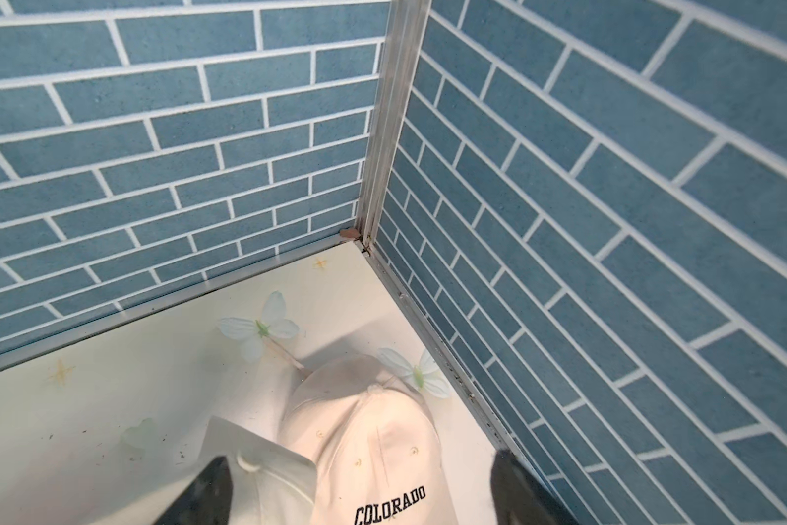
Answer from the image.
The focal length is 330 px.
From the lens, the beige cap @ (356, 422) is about 0.365 metres away.
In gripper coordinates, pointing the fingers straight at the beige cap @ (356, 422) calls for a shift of 0.002 metres right and 0.210 metres down.
